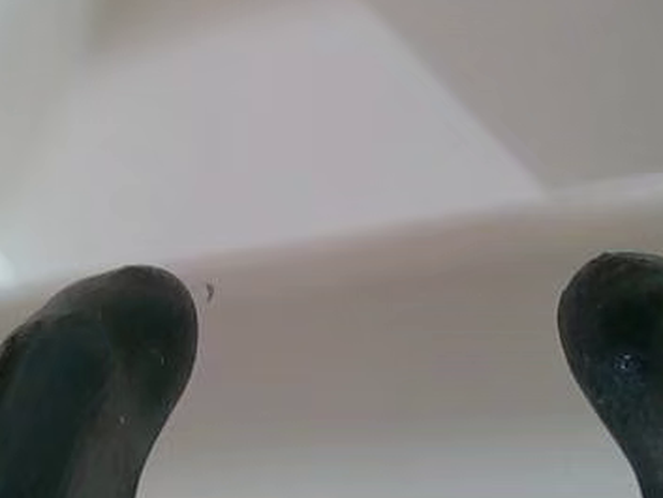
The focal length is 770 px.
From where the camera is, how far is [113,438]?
0.246 ft

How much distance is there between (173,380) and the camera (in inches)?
3.90

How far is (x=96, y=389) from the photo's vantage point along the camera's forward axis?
0.07 meters

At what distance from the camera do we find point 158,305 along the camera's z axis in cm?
9.3

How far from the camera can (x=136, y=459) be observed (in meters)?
0.09

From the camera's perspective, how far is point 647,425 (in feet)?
0.27

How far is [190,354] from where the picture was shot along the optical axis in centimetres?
10.4
